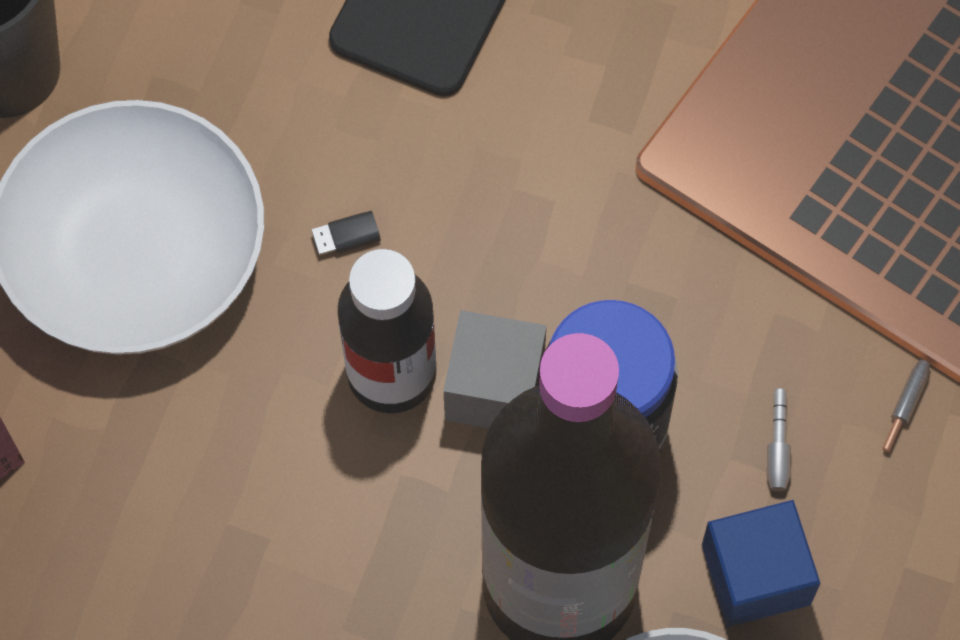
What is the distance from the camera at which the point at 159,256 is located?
1.32 m

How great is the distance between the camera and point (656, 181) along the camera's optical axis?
1.33 metres

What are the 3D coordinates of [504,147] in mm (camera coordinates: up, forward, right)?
(90, 1345, 13)

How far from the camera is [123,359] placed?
4.276ft

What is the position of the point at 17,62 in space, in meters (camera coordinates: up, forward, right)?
(0.129, 1.289, -0.232)

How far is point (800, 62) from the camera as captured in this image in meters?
1.35

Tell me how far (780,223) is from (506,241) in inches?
5.54

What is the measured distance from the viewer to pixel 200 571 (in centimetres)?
126.3

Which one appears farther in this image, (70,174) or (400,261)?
(70,174)

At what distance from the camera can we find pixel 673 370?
1.19 m

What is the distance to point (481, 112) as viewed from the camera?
4.438ft

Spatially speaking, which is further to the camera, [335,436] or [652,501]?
[335,436]

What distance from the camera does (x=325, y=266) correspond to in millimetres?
1321

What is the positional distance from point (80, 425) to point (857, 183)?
16.33 inches

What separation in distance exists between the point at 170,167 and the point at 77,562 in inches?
8.37

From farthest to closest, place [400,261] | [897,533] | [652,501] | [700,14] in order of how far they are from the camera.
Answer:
[700,14] > [897,533] > [400,261] > [652,501]

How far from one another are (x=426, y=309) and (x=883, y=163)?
0.887ft
